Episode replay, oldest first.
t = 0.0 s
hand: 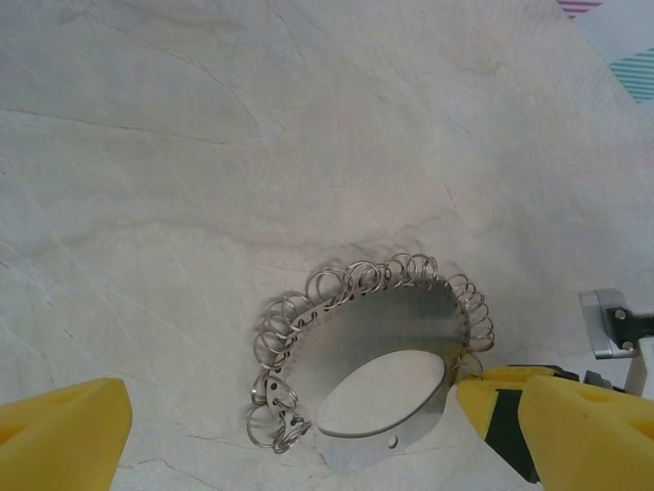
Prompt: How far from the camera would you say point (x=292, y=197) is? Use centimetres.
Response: ~24.0 centimetres

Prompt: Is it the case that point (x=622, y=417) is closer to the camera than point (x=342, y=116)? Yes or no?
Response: yes

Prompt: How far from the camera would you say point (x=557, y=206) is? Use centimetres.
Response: ~39.5 centimetres

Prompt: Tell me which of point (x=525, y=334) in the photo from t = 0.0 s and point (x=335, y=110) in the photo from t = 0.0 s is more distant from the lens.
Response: point (x=525, y=334) in the photo from t = 0.0 s

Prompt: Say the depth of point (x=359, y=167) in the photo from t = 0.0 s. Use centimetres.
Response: ~26.6 centimetres

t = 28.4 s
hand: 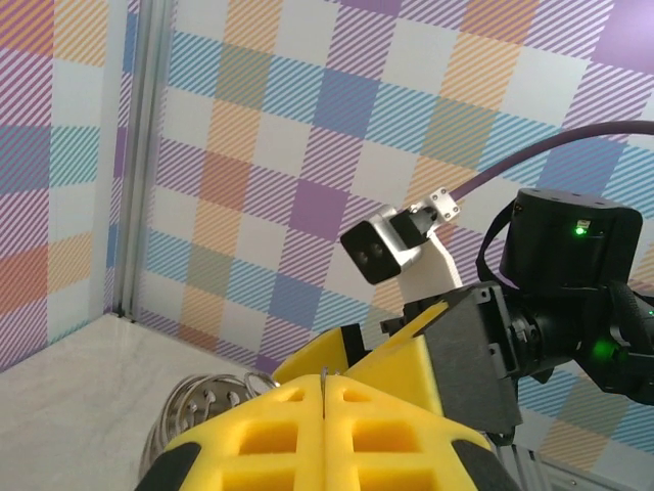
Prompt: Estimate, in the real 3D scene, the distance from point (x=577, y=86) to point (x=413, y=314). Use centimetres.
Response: ~50.0 centimetres

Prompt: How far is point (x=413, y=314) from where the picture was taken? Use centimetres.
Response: ~23.6 centimetres

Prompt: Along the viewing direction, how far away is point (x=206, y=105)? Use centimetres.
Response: ~68.1 centimetres

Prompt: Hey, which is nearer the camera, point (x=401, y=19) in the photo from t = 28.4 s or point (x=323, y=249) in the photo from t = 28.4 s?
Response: point (x=401, y=19) in the photo from t = 28.4 s

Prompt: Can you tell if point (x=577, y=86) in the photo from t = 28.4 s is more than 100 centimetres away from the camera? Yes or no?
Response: no

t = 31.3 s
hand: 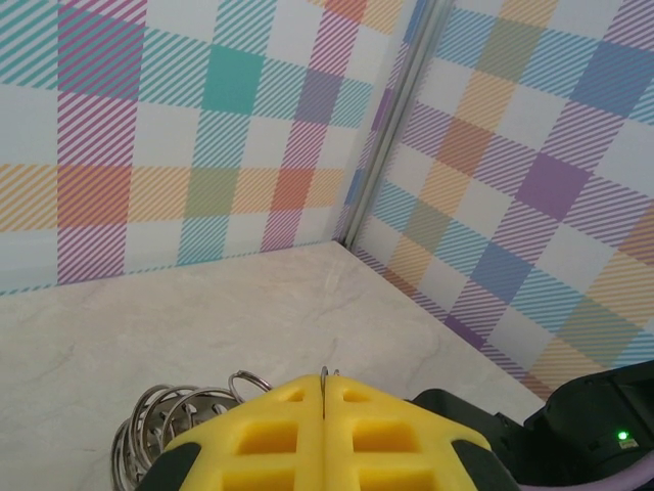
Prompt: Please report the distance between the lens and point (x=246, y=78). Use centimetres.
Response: ~59.3 centimetres

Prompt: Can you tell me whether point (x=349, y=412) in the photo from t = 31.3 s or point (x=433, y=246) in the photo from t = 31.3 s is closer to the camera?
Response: point (x=349, y=412) in the photo from t = 31.3 s

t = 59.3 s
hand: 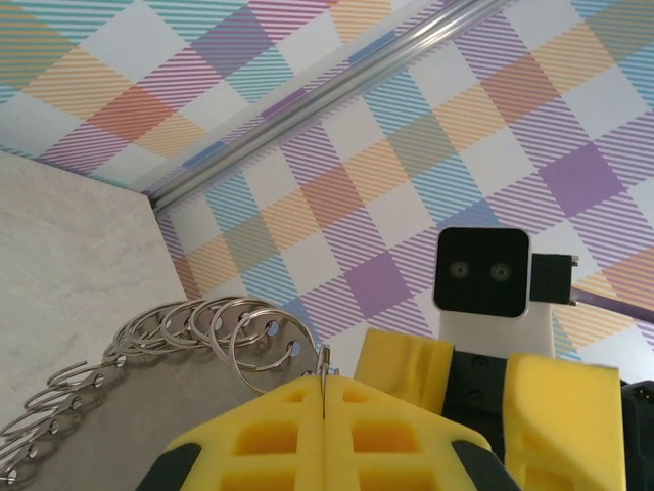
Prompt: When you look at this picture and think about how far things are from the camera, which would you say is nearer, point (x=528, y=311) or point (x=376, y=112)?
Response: point (x=528, y=311)

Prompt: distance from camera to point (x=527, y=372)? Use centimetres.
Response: ~9.4 centimetres

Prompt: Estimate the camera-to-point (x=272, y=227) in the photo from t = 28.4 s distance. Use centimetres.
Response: ~71.1 centimetres

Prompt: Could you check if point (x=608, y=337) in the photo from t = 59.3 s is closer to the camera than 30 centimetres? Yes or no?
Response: no

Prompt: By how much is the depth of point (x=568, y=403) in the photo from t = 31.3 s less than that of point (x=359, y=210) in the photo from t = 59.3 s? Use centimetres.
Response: 47.9 centimetres

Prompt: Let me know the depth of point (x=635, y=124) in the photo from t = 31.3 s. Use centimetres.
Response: ~58.2 centimetres

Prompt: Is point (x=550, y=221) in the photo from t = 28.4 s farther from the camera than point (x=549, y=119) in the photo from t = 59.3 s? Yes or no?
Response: no

